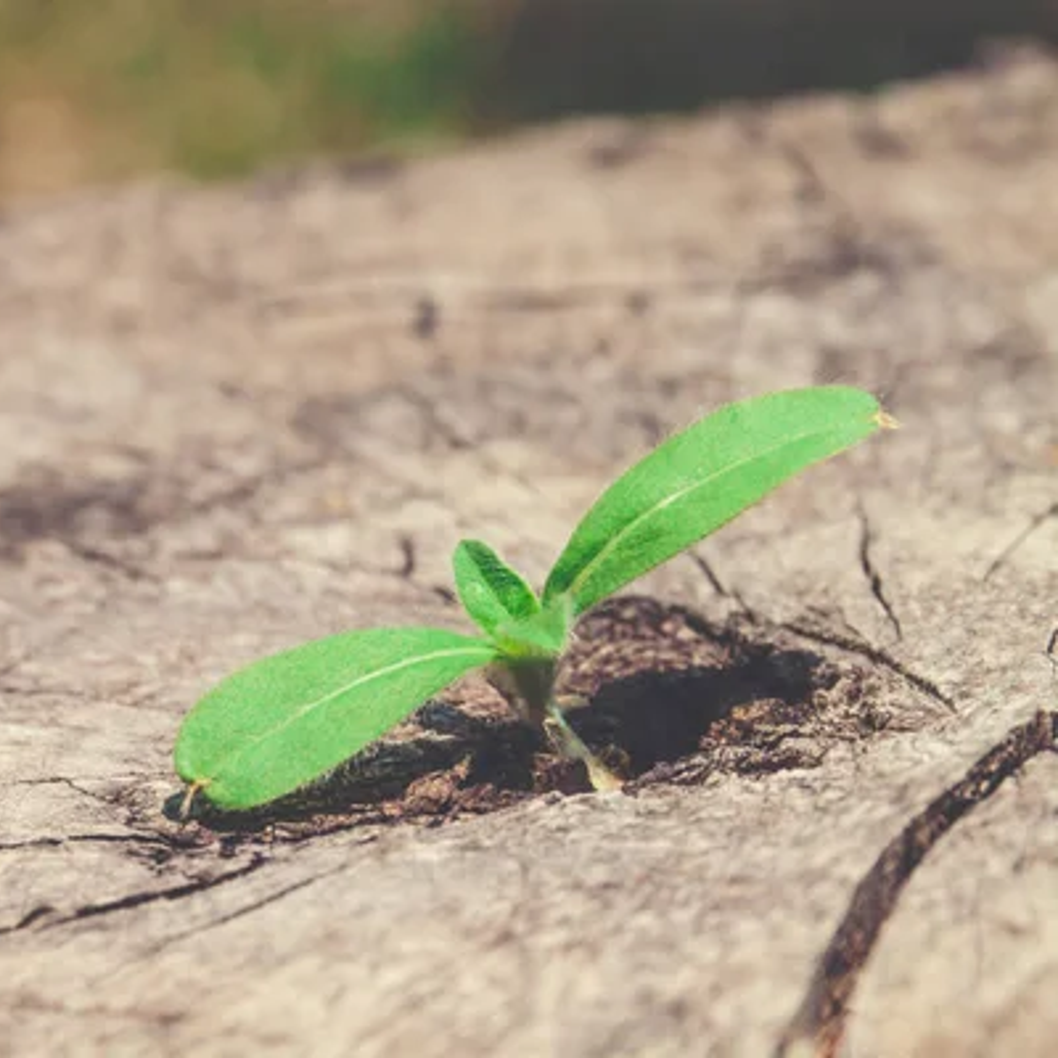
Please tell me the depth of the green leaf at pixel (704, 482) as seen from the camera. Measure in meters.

Somewhere near 0.167 m.

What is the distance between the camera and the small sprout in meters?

Around 0.169 m.

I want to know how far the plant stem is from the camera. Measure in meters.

The plant stem sits about 0.169 m away.

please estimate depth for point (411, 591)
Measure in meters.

Maybe 0.196 m.

